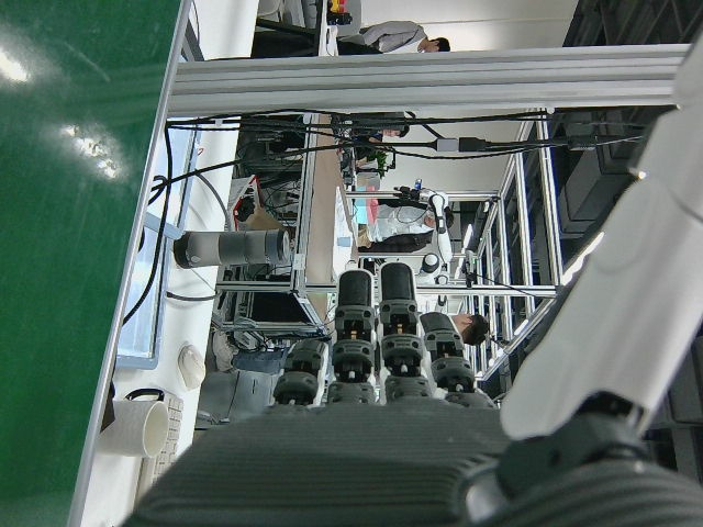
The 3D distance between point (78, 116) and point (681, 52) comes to 58cm.
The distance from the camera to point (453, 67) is 56cm.
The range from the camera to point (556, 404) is 9cm.
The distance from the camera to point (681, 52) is 53cm.
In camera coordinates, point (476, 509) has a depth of 9cm.
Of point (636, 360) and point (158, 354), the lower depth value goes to point (636, 360).
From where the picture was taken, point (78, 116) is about 31cm away.
